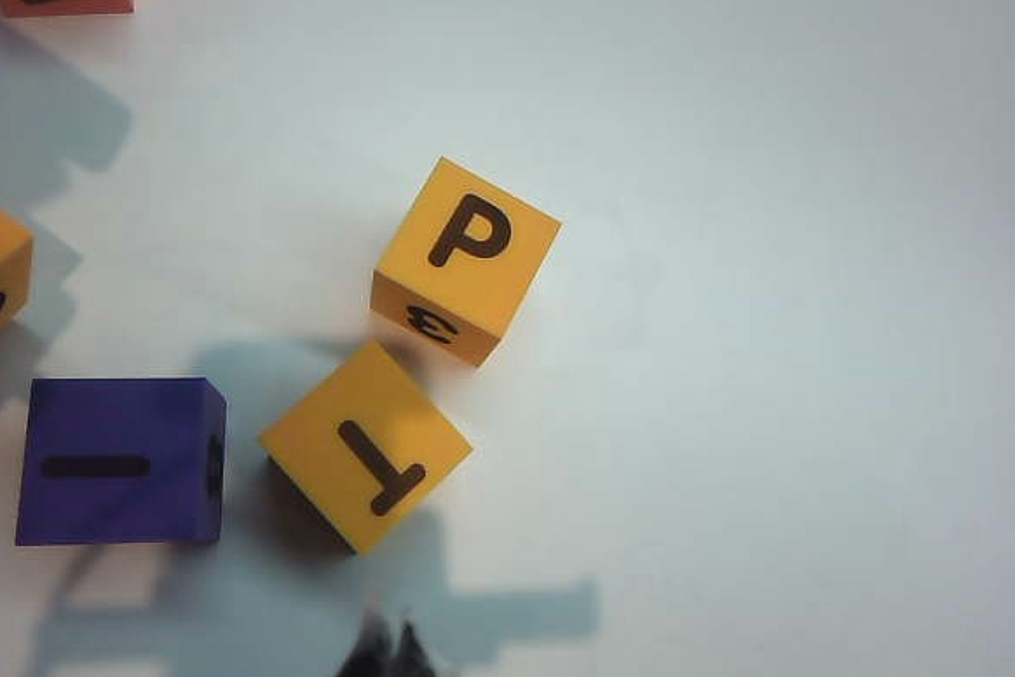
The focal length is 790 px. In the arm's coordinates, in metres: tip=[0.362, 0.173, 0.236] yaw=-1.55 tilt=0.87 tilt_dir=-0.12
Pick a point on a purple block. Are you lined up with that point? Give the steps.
Purple block: pixel (126, 454)
Where the gripper would land, going straight down: (358, 601)
Error right in the image ≈ -0.074 m
Error up in the image ≈ 0.043 m
Image right, in the arm's axes = (cos(yaw), sin(yaw)) = (cos(-1.55), sin(-1.55)) = (0.021, -1.000)
Image up, in the arm's axes = (-sin(yaw), cos(yaw)) = (1.000, 0.021)
Move = error right * image right + error up * image up = -0.074 * (0.021, -1.000) + 0.043 * (1.000, 0.021) = (0.041, 0.075) m
Goal = tip + move = (0.362, 0.173) + (0.041, 0.075) = (0.403, 0.248) m
Distance to move = sqrt(0.041^2 + 0.075^2) = 0.085 m
Lined up (within 0.02 m)? 0.085 >= 0.02, so no
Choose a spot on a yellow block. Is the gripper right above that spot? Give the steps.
Yellow block: pixel (365, 445)
Where the gripper would land, going straight down: (358, 601)
Error right in the image ≈ -0.002 m
Error up in the image ≈ 0.049 m
Image right, in the arm's axes = (cos(yaw), sin(yaw)) = (cos(-1.55), sin(-1.55)) = (0.021, -1.000)
Image up, in the arm's axes = (-sin(yaw), cos(yaw)) = (1.000, 0.021)
Move = error right * image right + error up * image up = -0.002 * (0.021, -1.000) + 0.049 * (1.000, 0.021) = (0.049, 0.003) m
Goal = tip + move = (0.362, 0.173) + (0.049, 0.003) = (0.411, 0.176) m
Distance to move = sqrt(0.049^2 + 0.003^2) = 0.049 m
Lined up (within 0.02 m)? 0.049 >= 0.02, so no
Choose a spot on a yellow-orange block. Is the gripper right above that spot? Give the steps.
Yellow-orange block: pixel (459, 266)
Where the gripper would land, going straight down: (358, 601)
Error right in the image ≈ 0.027 m
Error up in the image ≈ 0.112 m
Image right, in the arm's axes = (cos(yaw), sin(yaw)) = (cos(-1.55), sin(-1.55)) = (0.021, -1.000)
Image up, in the arm's axes = (-sin(yaw), cos(yaw)) = (1.000, 0.021)
Move = error right * image right + error up * image up = 0.027 * (0.021, -1.000) + 0.112 * (1.000, 0.021) = (0.113, -0.025) m
Goal = tip + move = (0.362, 0.173) + (0.113, -0.025) = (0.475, 0.148) m
Distance to move = sqrt(0.113^2 + (-0.025)^2) = 0.116 m
Lined up (within 0.02 m)? 0.116 >= 0.02, so no
